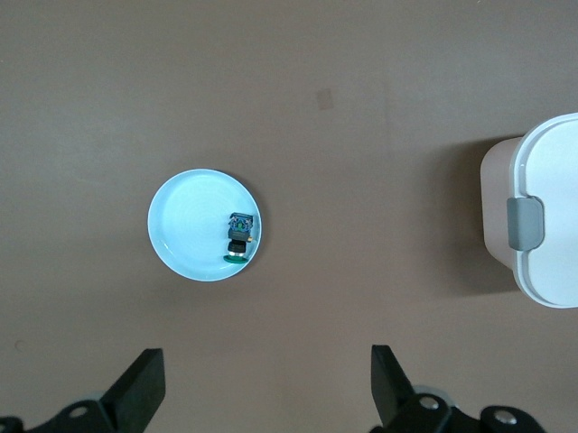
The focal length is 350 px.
With the camera unmoved, the horizontal direction the light blue plate near x=184, y=220 must move in to be centred is right.
Horizontally in the image, the white lidded box near x=542, y=216 is, relative to the light blue plate near x=184, y=220, to the right.
compared to the small green-capped switch, the white lidded box near x=542, y=216 is more to the right in this shot.
